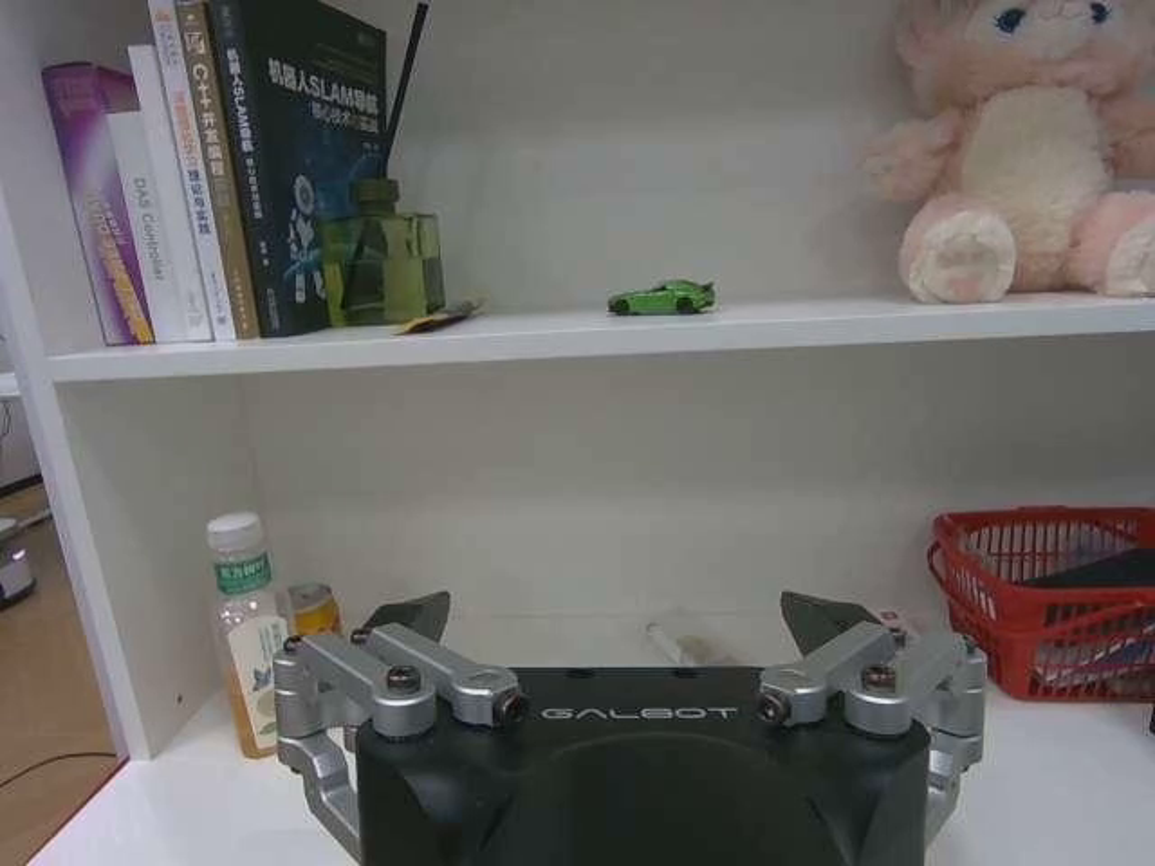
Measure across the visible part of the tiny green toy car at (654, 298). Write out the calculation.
Actual size ≈ 7.9 cm
Endpoints: (608, 301), (713, 295)
Size in pixels = √((713 - 608)² + (301 - 295)²) = 105 px
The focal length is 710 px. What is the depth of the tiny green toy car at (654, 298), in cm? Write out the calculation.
Depth = focal length × actual size / size in pixels = 710 × 7.9 / 105 = 53.4 cm
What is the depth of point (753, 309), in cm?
56.8
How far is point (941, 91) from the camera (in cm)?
56.6
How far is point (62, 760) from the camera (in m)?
1.76
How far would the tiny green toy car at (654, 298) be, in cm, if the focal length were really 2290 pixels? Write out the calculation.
Depth = focal length × actual size / size in pixels = 2290 × 7.9 / 105 = 172.3 cm
